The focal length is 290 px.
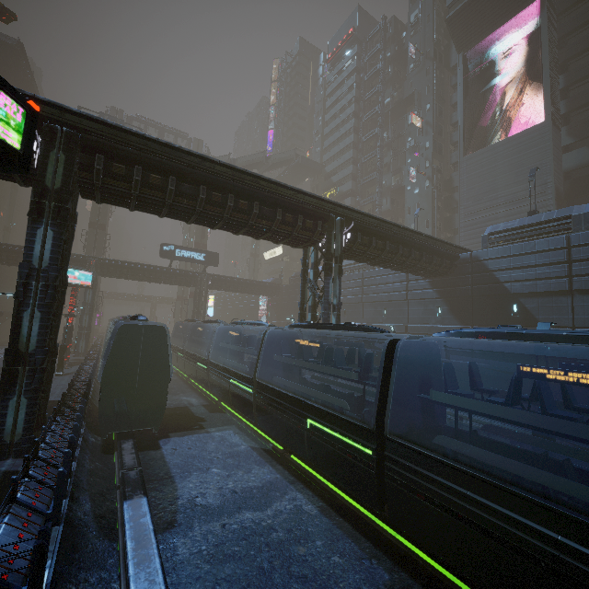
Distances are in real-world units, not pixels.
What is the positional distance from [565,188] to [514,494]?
37533 mm

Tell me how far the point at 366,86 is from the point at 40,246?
207 ft

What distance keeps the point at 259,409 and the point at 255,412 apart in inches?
31.4

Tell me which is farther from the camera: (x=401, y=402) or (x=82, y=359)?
(x=82, y=359)

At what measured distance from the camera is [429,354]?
9.15 m

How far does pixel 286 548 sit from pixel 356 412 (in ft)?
15.8

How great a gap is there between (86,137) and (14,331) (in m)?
7.52

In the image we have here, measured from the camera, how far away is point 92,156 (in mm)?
11406

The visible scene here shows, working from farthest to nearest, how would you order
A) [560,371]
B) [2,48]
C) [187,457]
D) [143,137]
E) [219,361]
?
1. [2,48]
2. [219,361]
3. [187,457]
4. [143,137]
5. [560,371]

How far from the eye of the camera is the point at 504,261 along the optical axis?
21.7 metres

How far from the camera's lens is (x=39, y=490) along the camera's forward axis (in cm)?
746

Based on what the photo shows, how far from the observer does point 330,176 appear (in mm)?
58500

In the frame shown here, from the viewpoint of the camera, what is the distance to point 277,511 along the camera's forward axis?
384 inches

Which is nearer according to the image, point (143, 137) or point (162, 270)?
point (143, 137)

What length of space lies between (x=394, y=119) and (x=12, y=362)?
60.2 metres

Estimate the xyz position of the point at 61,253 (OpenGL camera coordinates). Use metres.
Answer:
(-8.84, 1.55, -11.16)

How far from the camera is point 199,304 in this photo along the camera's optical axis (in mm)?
42938

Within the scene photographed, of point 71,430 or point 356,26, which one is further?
point 356,26

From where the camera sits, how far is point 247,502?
10.2 metres

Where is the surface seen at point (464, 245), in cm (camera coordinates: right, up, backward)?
(2052, 595, -3559)

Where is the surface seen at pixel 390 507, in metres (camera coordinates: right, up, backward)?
(2.57, -5.69, -7.86)

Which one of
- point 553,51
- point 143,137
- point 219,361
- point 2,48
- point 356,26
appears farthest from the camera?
point 356,26

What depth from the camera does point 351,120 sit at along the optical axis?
55000 mm
